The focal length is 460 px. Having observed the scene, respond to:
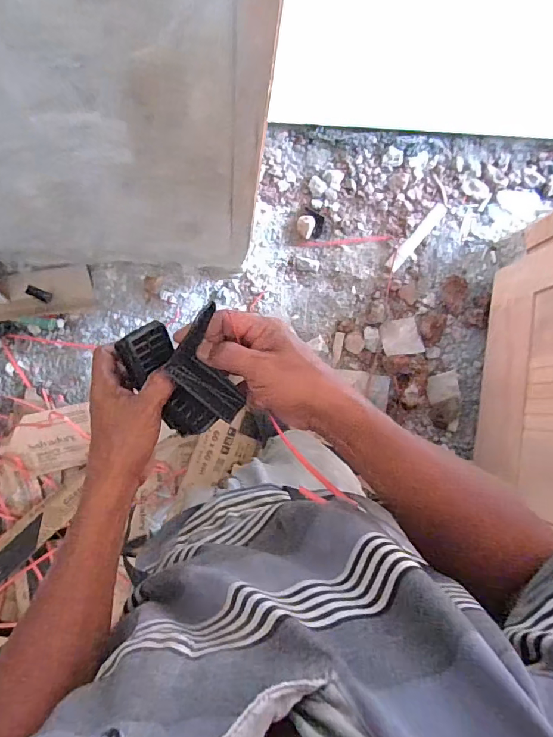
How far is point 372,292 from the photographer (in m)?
1.363

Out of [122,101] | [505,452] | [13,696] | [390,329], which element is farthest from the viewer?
[390,329]

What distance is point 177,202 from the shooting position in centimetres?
86.1

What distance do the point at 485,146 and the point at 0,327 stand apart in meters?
1.531

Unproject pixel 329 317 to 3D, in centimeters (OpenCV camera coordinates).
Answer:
(15.8, -15.1, 135.3)

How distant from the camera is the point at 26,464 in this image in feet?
3.965

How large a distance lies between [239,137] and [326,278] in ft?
2.343

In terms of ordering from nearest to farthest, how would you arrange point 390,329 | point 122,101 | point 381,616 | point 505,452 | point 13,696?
1. point 381,616
2. point 13,696
3. point 122,101
4. point 505,452
5. point 390,329

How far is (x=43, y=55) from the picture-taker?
0.501 meters

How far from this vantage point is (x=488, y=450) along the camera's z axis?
4.044 ft

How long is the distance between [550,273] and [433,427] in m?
0.530

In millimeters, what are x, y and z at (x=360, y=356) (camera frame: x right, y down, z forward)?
(250, -35, 1362)

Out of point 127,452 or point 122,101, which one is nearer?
point 127,452

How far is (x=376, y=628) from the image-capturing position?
0.257m

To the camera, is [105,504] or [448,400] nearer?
[105,504]

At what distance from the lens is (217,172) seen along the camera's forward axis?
770mm

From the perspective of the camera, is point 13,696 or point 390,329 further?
point 390,329

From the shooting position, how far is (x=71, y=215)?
0.911 m

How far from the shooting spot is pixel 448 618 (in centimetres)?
23.5

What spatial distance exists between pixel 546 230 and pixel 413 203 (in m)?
0.378

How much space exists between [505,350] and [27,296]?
129.9 centimetres

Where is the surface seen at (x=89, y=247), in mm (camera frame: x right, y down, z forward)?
(-434, -282, 1060)

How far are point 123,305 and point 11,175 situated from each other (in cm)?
51.2
